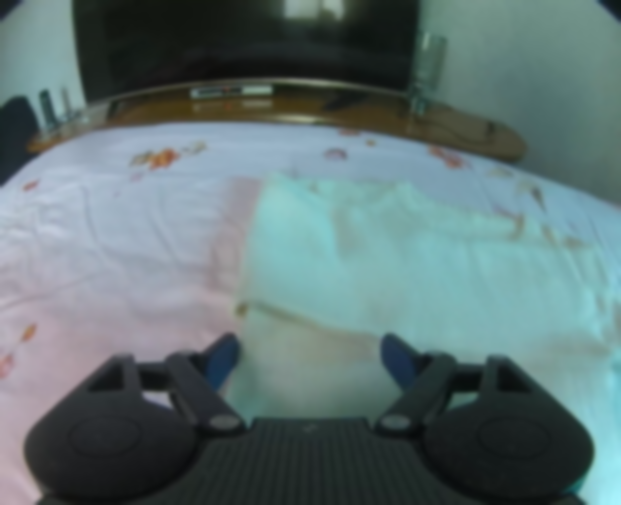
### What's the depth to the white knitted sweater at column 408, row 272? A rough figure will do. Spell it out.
Twenty centimetres

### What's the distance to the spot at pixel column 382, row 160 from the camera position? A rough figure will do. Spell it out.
Thirty-four centimetres

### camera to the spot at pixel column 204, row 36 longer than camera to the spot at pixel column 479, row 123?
No

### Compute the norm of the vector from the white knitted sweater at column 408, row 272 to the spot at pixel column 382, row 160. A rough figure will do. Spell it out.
Nineteen centimetres

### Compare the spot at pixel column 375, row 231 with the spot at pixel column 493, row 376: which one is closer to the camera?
The spot at pixel column 493, row 376

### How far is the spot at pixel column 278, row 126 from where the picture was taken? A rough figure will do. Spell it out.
Thirty-nine centimetres

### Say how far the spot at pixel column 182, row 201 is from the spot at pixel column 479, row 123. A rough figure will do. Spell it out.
One hundred one centimetres

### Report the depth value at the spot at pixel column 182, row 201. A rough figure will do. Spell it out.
Twenty-six centimetres

